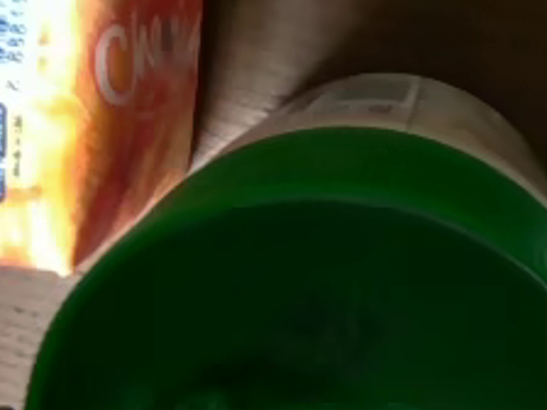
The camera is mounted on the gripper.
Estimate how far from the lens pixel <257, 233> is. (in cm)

Around 7.7 centimetres.

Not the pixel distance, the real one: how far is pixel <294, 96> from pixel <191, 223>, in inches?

Around 3.3 inches.

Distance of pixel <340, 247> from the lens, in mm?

Around 76 millimetres.

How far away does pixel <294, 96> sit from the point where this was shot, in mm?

Around 157 millimetres.

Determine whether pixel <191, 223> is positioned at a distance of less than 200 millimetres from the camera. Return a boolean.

True

